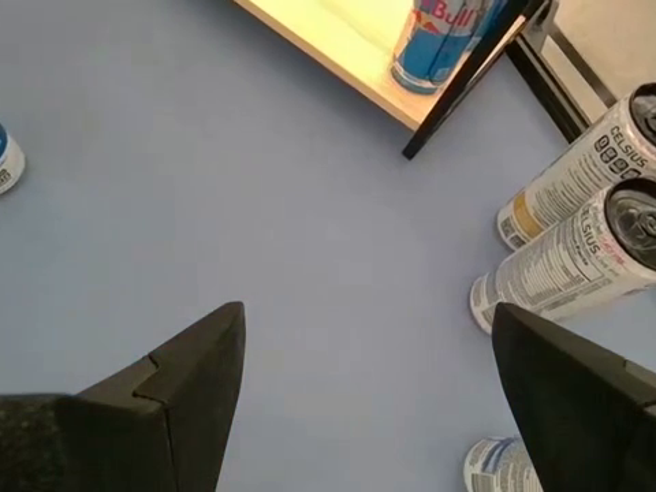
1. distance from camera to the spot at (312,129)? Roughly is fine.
Somewhere near 39 centimetres.
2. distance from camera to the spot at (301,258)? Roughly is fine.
Somewhere near 34 centimetres.
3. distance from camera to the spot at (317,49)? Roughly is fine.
Somewhere near 38 centimetres.
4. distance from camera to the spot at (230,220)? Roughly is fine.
Somewhere near 35 centimetres.
